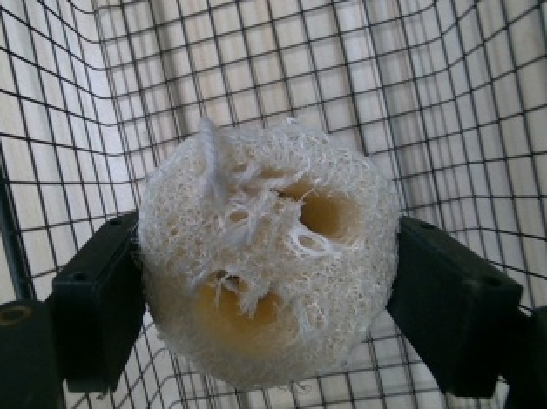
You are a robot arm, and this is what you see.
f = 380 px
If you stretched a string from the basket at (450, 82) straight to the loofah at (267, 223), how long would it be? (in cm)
13.2 cm
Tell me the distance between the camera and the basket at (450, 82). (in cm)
15.5 cm
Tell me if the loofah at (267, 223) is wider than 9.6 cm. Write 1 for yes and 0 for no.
0
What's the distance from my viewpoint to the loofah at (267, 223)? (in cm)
7.0 cm
